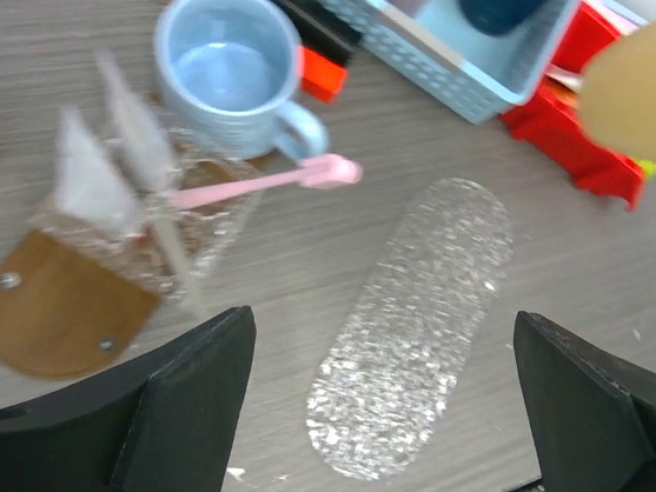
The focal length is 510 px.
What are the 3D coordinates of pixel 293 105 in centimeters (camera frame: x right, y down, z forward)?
(-2.2, -9.8, 36.2)

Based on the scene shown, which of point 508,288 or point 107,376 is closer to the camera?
point 107,376

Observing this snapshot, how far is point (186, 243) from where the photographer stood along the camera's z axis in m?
0.332

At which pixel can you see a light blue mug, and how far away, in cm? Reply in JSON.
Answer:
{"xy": [229, 66], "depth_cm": 42.7}

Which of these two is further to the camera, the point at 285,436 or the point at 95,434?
the point at 285,436

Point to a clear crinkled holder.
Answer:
(137,254)

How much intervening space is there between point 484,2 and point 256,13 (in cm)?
24.7

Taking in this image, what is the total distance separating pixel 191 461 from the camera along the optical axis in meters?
0.106

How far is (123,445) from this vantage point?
0.080m

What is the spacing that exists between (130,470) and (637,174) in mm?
499

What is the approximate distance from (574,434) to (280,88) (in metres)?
0.375

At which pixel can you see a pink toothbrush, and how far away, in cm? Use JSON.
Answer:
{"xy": [258, 184], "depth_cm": 32.0}

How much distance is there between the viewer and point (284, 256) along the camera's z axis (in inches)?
17.60

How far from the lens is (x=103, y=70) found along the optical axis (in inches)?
17.40

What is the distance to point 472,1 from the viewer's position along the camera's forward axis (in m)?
0.500

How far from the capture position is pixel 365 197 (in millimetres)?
471

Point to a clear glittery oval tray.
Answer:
(415, 324)

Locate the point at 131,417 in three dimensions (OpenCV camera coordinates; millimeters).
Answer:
(-30, 27, 83)

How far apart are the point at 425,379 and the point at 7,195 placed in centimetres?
36.7

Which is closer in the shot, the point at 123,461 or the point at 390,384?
the point at 123,461

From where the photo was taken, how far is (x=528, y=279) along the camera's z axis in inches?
19.40

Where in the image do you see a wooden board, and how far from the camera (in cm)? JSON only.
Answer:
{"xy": [52, 306], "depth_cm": 38.3}
